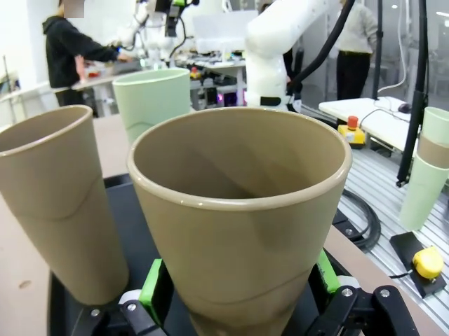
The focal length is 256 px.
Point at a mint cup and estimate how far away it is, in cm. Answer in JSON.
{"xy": [151, 95], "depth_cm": 23.3}
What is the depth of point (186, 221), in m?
0.064
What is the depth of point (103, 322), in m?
0.079
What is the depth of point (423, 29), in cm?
31.0
